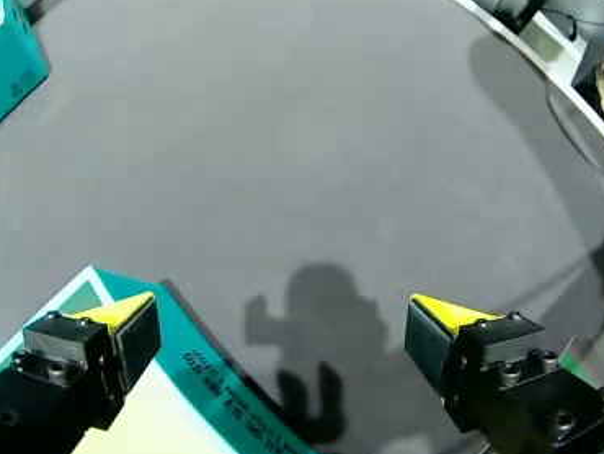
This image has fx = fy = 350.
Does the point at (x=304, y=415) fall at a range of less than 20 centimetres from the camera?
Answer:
No
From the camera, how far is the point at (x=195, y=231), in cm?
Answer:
35.7
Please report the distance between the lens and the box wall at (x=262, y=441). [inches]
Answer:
8.8
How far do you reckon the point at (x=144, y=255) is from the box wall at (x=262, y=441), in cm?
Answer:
22.8
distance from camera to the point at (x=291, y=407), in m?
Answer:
0.315
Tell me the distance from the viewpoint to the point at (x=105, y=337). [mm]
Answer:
75
